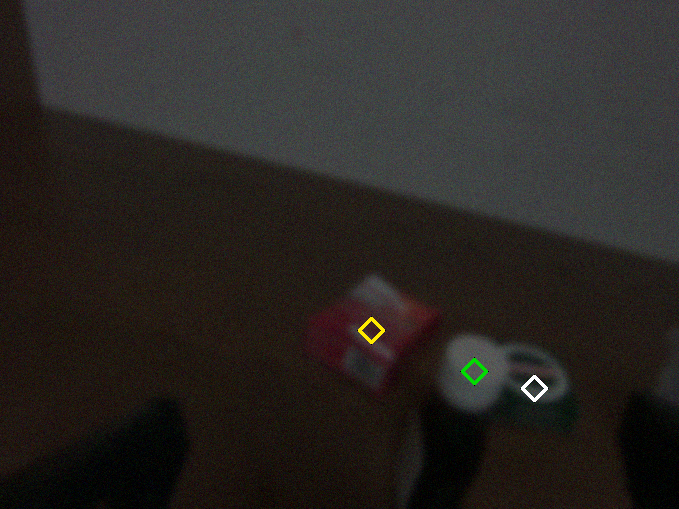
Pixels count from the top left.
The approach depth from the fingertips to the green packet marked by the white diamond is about 178 mm.
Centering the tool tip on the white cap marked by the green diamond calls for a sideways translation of 36 mm to the right.
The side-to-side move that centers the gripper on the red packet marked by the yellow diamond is 15 mm to the left.
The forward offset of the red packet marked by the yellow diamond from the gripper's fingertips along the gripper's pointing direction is 195 mm.
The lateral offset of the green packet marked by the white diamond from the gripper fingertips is 99 mm to the right.
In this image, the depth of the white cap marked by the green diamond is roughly 200 mm.
